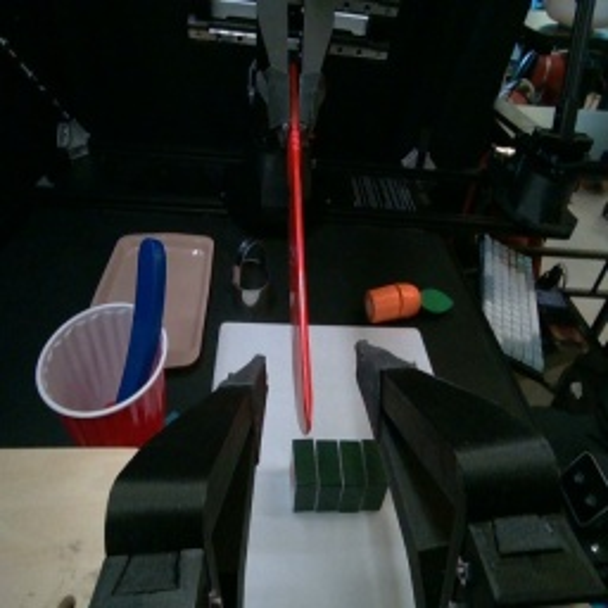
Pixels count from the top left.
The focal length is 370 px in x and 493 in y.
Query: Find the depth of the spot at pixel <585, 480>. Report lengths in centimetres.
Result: approximately 38.4 cm
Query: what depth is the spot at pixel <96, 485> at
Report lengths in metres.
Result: approximately 0.234 m
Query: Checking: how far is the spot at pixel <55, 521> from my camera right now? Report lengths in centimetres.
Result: approximately 21.9 cm
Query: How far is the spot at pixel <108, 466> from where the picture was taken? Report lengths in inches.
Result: approximately 9.6 in
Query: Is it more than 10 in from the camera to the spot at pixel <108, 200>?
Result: yes
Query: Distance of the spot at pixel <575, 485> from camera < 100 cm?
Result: yes
